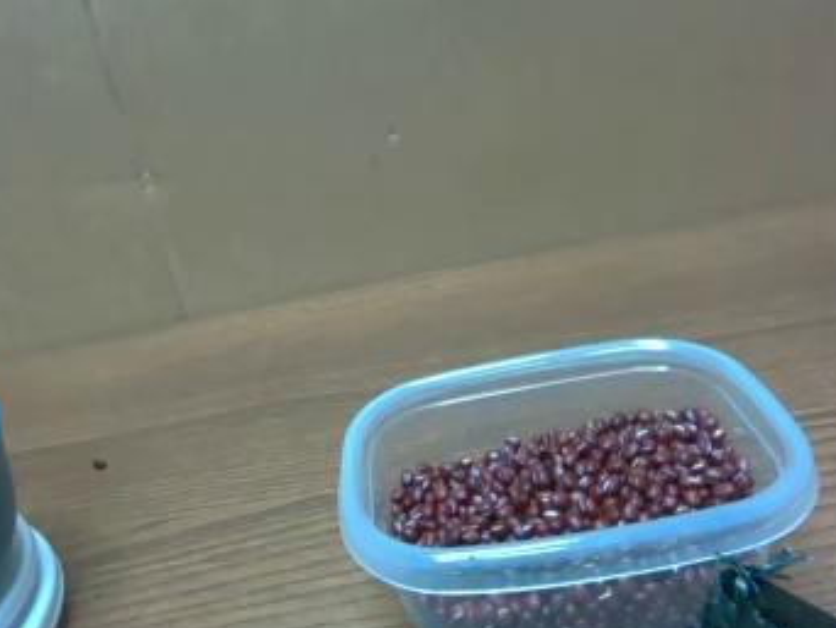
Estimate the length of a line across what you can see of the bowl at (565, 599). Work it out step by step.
Real size ≈ 15.0 cm
Opposite edges: (348, 546), (814, 468)
Size in the image = √((814 - 348)² + (546 - 468)²) = 472 px
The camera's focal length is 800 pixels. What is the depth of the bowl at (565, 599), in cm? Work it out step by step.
Depth = focal length · real size / size in the image = 800 · 15.0 / 472 = 25.4 cm
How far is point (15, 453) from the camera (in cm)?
51.8
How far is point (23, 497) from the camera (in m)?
0.471
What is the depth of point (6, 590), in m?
0.331
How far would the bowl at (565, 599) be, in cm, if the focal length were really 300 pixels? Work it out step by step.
Depth = focal length · real size / size in the image = 300 · 15.0 / 472 = 9.5 cm
